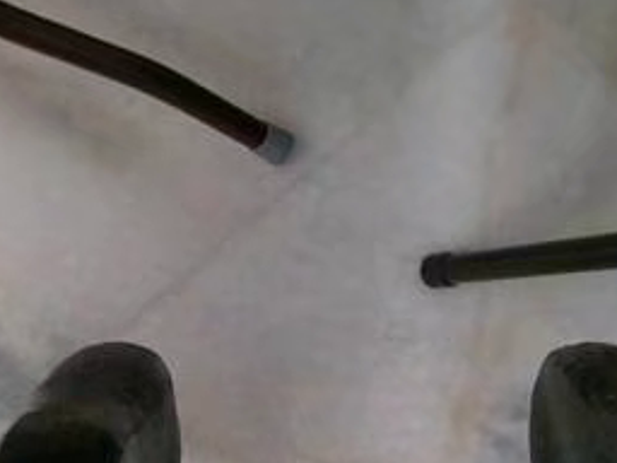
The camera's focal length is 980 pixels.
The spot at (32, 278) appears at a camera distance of 680 mm.
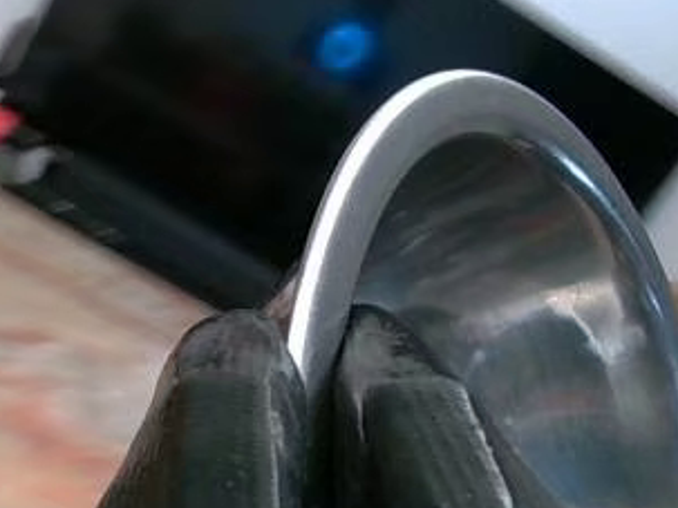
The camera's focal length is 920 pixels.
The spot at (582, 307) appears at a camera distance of 181 mm.
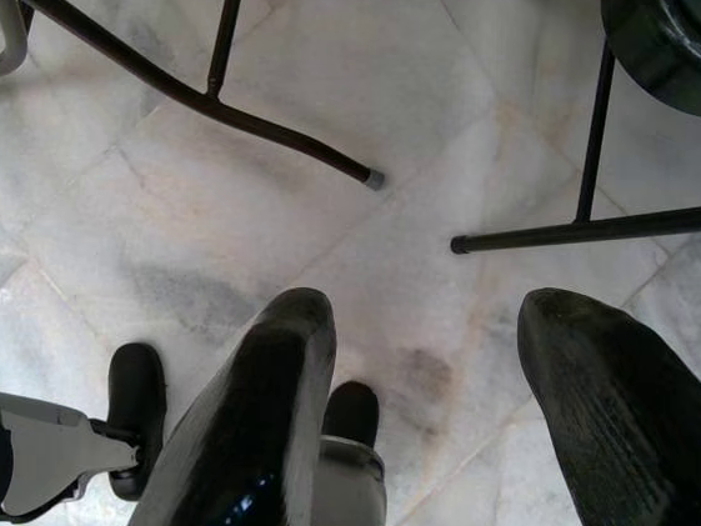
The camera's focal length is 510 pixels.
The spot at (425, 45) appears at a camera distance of 737 mm.
